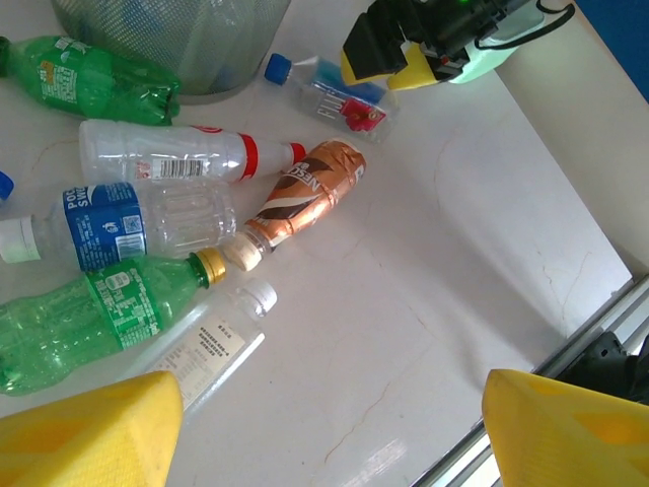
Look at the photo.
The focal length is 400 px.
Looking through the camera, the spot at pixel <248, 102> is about 44.8 cm away.
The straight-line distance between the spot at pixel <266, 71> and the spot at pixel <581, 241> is 53.1 cm.
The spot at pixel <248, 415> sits 32.4 cm from the camera.
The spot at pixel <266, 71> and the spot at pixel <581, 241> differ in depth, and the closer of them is the spot at pixel <266, 71>.
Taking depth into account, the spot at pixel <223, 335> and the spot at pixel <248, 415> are 8.5 cm apart.
